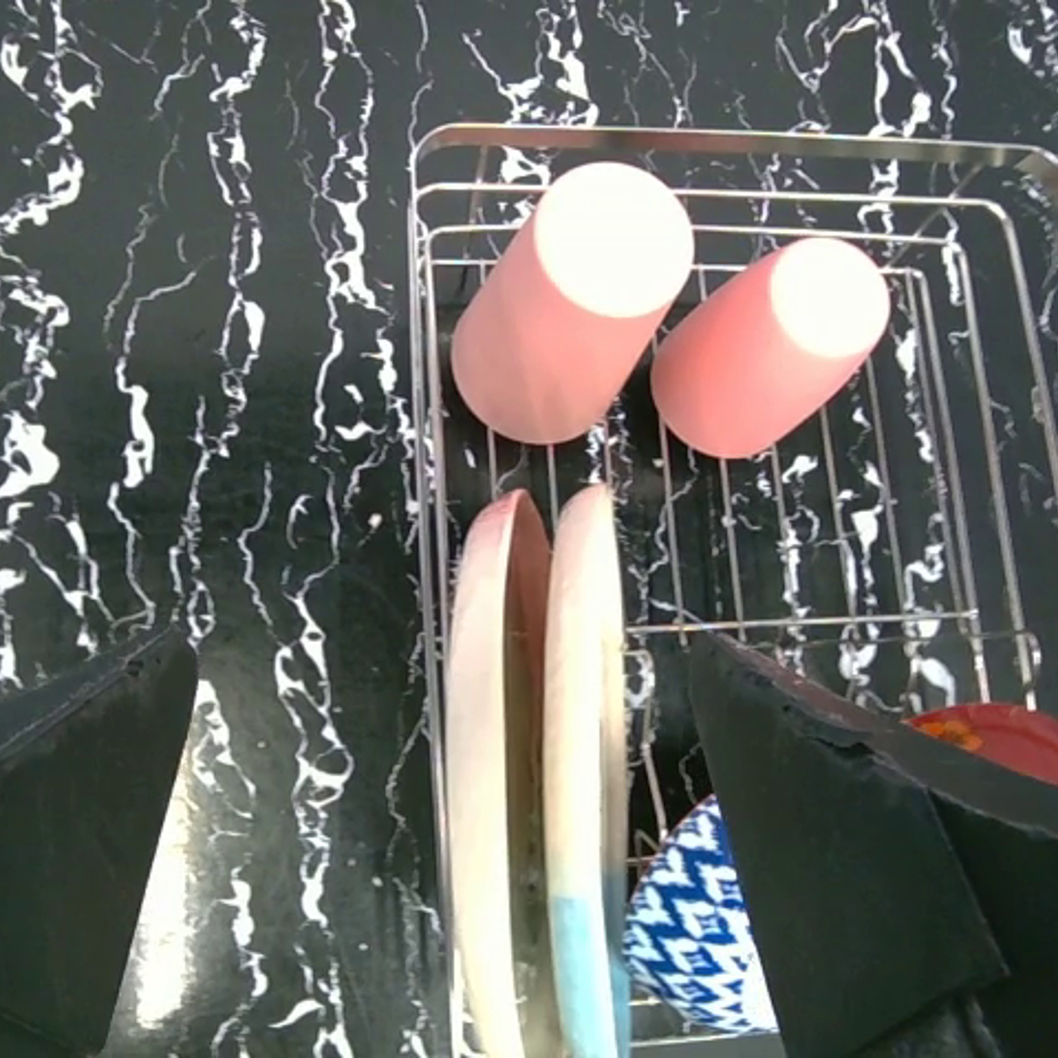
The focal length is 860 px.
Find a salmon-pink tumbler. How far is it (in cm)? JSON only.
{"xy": [554, 331], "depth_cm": 32.6}
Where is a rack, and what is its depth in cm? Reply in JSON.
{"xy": [931, 549], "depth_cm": 47.3}
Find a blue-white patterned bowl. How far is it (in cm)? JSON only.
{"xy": [691, 953], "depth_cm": 32.0}
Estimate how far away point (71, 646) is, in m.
0.409
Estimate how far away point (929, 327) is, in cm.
49.6
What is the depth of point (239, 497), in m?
0.432
